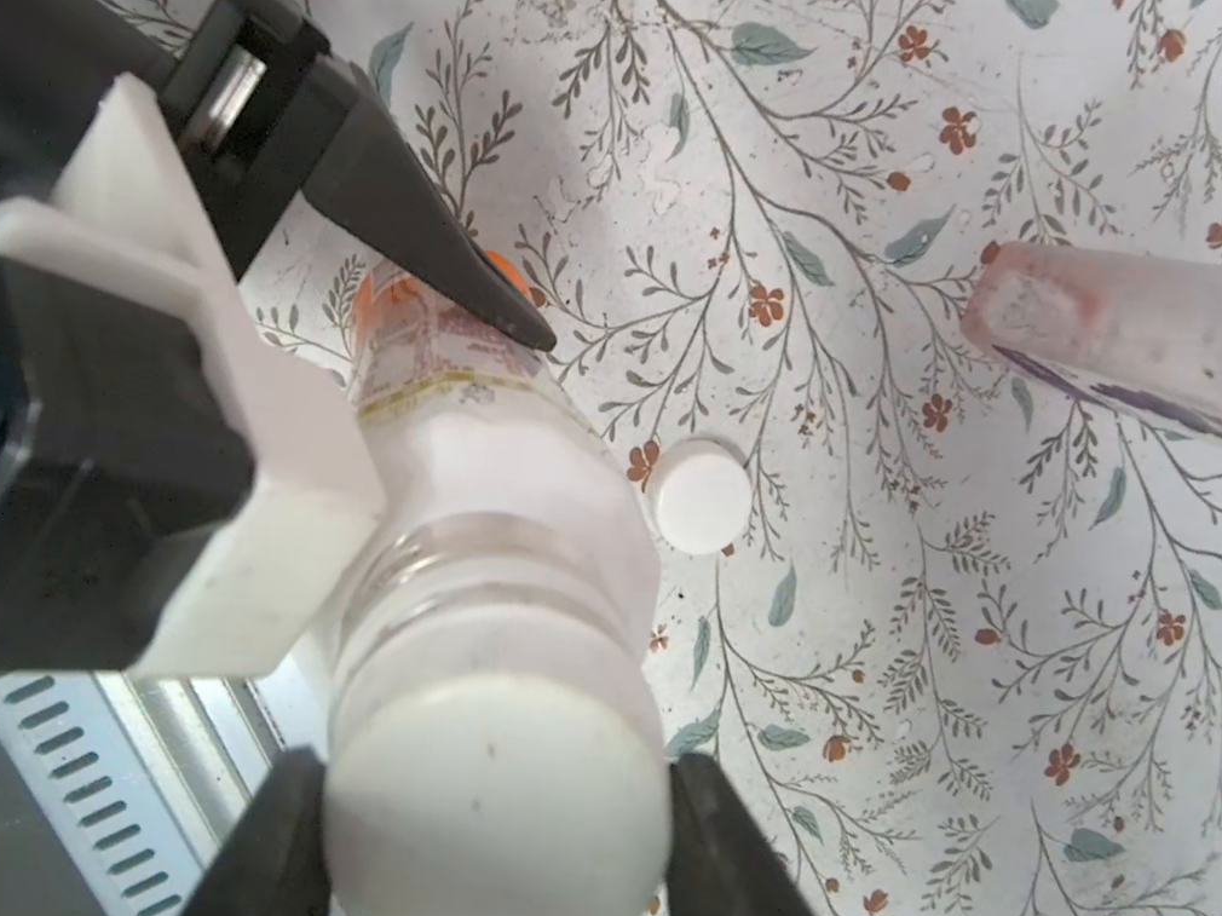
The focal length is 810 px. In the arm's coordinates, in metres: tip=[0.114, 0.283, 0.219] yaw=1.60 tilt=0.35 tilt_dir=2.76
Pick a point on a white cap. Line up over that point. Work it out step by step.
White cap: pixel (496, 836)
Where the gripper would land: (502, 805)
Offset right in the picture ~ -0.002 m
Offset up in the picture ~ 0.004 m
Picture right, in the arm's axes = (cos(yaw), sin(yaw)) = (cos(1.60), sin(1.60)) = (-0.029, 1.000)
Picture up, in the arm's axes = (-sin(yaw), cos(yaw)) = (-1.000, -0.029)
Move = offset right * picture right + offset up * picture up = -0.002 * (-0.029, 1.000) + 0.004 * (-1.000, -0.029) = (-0.004, -0.002) m
Goal = tip + move = (0.114, 0.283) + (-0.004, -0.002) = (0.110, 0.281) m
Distance to move = sqrt((-0.004)**2 + (-0.002)**2) = 0.004 m
Lined up already (within 0.02 m)? 0.004 < 0.02, so yes
